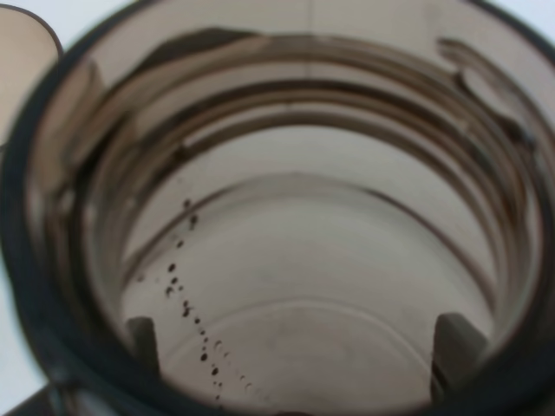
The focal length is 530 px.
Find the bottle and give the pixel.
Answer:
(295, 217)

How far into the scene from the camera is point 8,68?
294 millimetres

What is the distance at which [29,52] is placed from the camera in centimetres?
29.9
